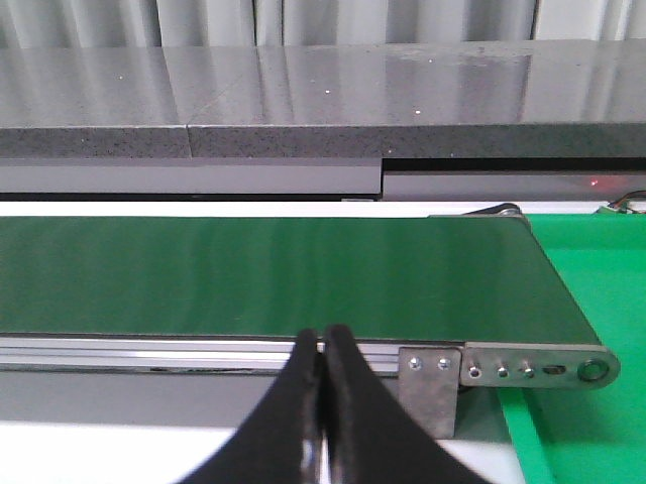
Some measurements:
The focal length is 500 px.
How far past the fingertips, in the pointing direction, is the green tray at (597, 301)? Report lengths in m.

Approximately 0.271 m.

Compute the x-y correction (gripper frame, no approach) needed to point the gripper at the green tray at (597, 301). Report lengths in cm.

The gripper should go 22.4 cm to the right and 13.0 cm down.

